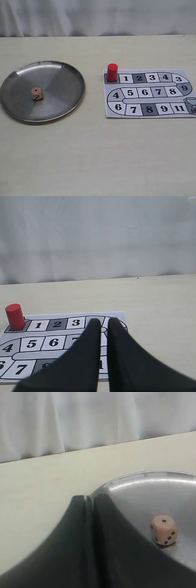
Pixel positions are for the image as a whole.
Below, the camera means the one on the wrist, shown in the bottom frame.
1. If I wanted my jaws lined up with the die at pixel column 163, row 530, how far would I slide sideways?
(A) 91 millimeters to the left (B) 91 millimeters to the right
B
2. Tell me whether the die at pixel column 163, row 530 is above or below the gripper axis in the wrist view, and how far.
(A) 154 millimeters up (B) 154 millimeters down
B
3. What's the approach distance from the fingertips to the die at pixel column 163, row 530?
(A) 216 millimeters (B) 67 millimeters (C) 120 millimeters
A
